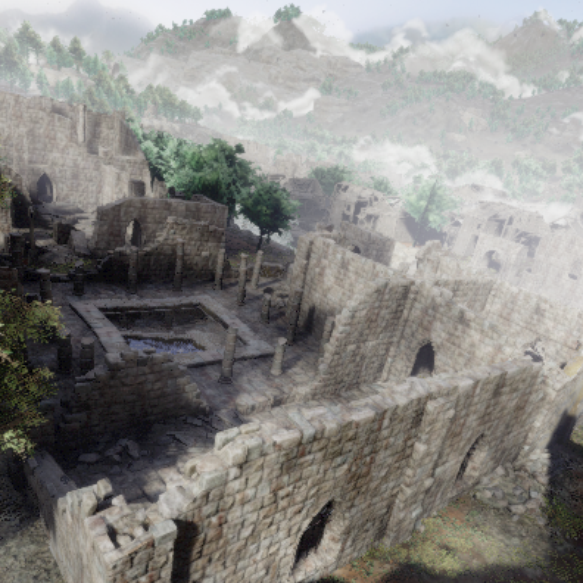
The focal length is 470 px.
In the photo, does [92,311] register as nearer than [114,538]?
No

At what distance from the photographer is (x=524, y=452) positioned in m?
21.5

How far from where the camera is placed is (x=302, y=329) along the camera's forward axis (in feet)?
118

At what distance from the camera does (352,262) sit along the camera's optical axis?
104 feet

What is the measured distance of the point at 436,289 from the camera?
26.2 meters

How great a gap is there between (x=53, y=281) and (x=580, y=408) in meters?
35.5

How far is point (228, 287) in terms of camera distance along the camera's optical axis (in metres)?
41.7

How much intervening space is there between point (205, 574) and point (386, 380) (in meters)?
20.2

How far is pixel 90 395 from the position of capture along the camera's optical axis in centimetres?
1841

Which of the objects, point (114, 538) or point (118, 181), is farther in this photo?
point (118, 181)

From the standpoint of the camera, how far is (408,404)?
528 inches

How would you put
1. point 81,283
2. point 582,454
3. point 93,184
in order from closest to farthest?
point 582,454
point 81,283
point 93,184

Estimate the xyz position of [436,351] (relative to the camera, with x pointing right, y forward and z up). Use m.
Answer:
(8.41, 26.24, -3.46)

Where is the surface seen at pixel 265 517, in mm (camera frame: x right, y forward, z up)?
(-654, 11378, -5730)

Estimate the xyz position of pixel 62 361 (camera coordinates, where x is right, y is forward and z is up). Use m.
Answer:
(-11.07, 24.33, -3.60)

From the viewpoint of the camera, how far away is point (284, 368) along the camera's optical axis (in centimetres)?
2909

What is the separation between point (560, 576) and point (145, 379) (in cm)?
1774

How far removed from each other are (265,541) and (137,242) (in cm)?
4406

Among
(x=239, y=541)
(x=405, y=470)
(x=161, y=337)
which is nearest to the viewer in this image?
(x=239, y=541)

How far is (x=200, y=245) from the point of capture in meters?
41.5

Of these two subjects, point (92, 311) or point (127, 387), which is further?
point (92, 311)

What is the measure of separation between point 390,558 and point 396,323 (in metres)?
14.9

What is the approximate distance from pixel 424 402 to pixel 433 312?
1310cm
